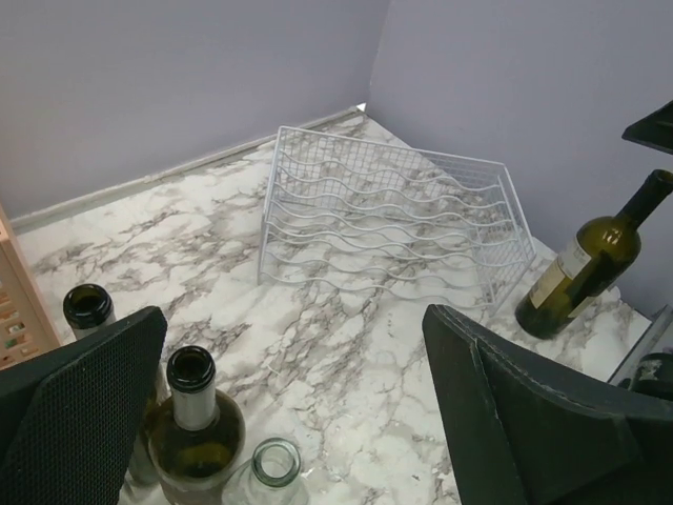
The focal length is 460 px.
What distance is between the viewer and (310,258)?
73.4 cm

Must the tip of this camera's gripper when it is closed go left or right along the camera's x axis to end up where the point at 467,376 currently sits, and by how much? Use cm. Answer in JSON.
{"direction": "right", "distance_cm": 4.6}

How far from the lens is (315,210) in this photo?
2.665ft

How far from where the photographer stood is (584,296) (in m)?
0.641

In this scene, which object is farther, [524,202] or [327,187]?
[524,202]

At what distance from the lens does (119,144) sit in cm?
72.1

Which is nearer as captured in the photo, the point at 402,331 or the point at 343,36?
the point at 402,331

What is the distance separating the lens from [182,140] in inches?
31.68

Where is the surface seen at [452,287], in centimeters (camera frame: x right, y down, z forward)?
(18.8, 5.8, 75.1)

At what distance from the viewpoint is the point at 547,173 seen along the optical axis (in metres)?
0.864

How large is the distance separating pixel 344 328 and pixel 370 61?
25.87 inches

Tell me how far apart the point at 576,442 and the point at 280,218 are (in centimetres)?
73.5

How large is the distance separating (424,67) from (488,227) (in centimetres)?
36.5

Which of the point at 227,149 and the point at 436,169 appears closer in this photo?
the point at 227,149

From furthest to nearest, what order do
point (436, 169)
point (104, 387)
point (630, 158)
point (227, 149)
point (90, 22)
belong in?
1. point (436, 169)
2. point (227, 149)
3. point (630, 158)
4. point (90, 22)
5. point (104, 387)

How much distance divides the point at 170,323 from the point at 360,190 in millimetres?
438

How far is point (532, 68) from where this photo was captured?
808 millimetres

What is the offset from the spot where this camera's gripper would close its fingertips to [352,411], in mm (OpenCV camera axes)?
(34, 181, 425)

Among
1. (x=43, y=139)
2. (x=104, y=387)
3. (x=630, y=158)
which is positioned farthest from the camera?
(x=630, y=158)

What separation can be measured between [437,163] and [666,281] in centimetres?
46.3

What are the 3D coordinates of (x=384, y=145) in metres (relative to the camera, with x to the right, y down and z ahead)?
(0.098, -0.220, 0.950)

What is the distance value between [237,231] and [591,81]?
2.042 feet

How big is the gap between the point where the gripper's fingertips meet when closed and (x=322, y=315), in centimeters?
52.2

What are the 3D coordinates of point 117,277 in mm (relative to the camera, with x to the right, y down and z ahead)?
(-316, 36, 640)

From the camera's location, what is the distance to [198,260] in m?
0.687

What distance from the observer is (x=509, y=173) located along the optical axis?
919mm

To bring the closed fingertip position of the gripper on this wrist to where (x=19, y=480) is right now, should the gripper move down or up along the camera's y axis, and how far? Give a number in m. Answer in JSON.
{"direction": "down", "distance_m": 0.018}
